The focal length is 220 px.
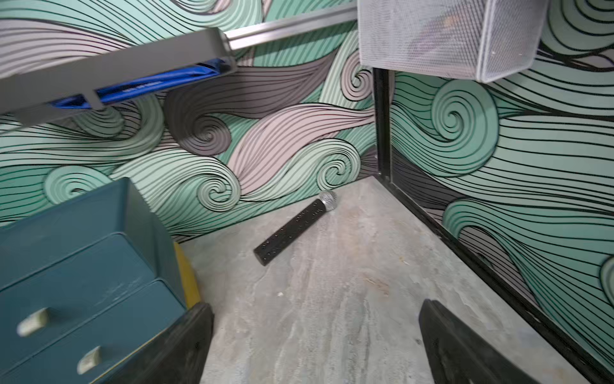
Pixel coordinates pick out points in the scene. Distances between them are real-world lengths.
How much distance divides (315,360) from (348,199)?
34.3 cm

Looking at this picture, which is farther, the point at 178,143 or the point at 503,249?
the point at 178,143

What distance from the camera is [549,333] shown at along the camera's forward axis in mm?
301

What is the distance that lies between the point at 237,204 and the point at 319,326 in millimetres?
404

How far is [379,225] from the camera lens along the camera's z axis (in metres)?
0.467

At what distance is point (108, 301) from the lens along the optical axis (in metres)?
0.239

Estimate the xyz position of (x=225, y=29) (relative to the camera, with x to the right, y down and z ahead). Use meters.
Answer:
(-0.178, -0.309, 0.445)

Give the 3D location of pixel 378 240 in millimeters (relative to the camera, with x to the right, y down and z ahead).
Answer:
(134, 95, 433)

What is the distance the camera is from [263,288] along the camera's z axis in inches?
15.66

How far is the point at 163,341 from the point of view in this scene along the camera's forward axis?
0.074 metres

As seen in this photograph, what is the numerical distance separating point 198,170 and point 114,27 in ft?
0.964

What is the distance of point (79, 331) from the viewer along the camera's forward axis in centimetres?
23.1

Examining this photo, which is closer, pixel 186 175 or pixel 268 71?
pixel 268 71

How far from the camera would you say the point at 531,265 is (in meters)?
0.328

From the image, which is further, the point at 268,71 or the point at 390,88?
the point at 390,88

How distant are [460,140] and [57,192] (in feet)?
2.861

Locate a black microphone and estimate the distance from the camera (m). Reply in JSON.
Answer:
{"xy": [292, 229], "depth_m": 0.479}

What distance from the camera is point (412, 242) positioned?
0.412m
